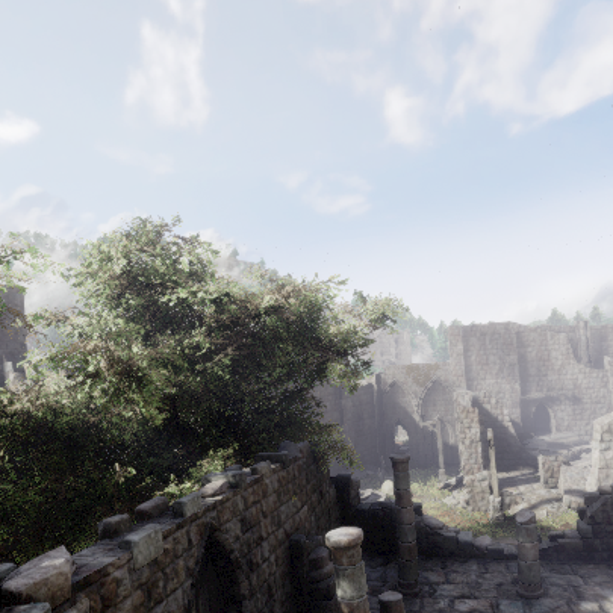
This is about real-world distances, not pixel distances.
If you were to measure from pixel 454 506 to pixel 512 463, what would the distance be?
388 inches

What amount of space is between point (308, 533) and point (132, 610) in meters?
7.29

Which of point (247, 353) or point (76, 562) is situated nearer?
point (76, 562)

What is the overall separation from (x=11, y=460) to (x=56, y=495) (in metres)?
9.06

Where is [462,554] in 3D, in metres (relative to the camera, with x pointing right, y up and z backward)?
(5.37, -8.52, -15.77)

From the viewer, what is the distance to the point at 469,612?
40.6ft

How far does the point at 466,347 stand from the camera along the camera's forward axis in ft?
152

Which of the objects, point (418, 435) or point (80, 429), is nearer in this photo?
point (80, 429)

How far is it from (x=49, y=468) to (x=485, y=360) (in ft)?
135

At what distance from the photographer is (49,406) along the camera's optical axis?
1216cm

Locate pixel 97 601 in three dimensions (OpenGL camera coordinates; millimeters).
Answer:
(-2451, -3541, -5919)

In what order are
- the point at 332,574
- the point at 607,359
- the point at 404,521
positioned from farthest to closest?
1. the point at 607,359
2. the point at 404,521
3. the point at 332,574

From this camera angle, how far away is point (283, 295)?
1206cm

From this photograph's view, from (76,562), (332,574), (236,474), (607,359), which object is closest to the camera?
(76,562)

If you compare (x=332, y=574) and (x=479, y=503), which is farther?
(x=479, y=503)

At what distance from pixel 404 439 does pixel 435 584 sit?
56614 mm

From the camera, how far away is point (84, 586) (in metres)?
5.77

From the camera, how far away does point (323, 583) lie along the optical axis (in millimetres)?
11600

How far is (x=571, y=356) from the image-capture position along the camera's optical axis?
43451 mm

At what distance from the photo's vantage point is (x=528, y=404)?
1733 inches

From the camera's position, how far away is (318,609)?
455 inches

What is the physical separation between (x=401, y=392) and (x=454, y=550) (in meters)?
31.5

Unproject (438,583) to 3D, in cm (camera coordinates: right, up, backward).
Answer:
(409, -855, -1423)
